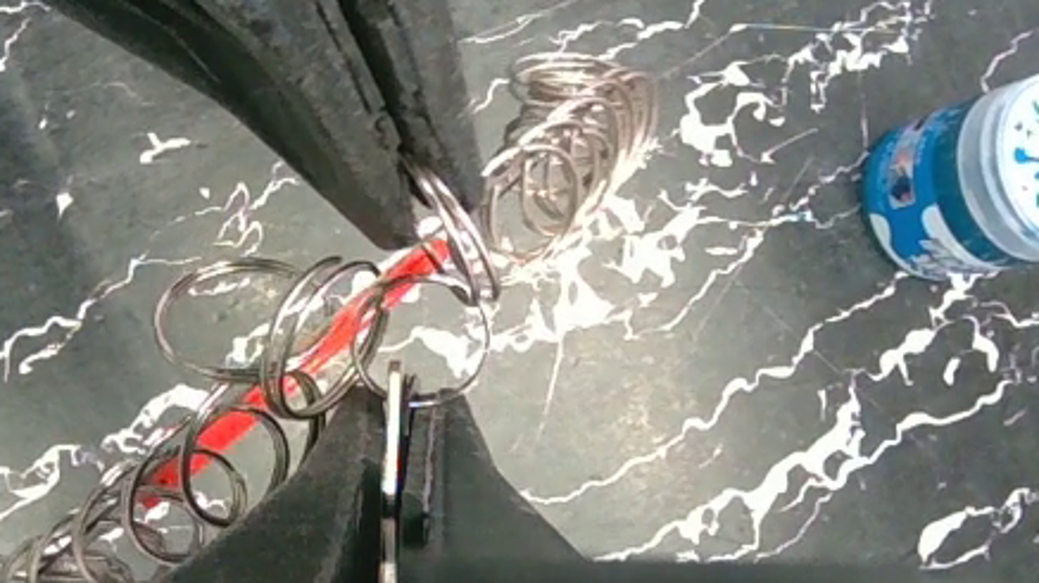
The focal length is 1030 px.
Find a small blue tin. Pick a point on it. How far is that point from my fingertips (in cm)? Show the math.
Where the fingertips would meet: at (406, 411), depth ≈ 14.9 cm
Small blue tin: at (1002, 182), depth ≈ 34.1 cm
Forward = object depth - fingertip depth = 34.1 - 14.9 = 19.2 cm
Right of the fingertips ≈ 18.8 cm
Down from the fingertips ≈ -5.3 cm
Total distance = √(forward² + right² + down²) = √(19.2² + 18.8² + (-5.3)²) = 27.4 cm
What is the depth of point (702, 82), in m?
0.391
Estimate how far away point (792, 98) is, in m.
0.403
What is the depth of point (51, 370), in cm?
31.0
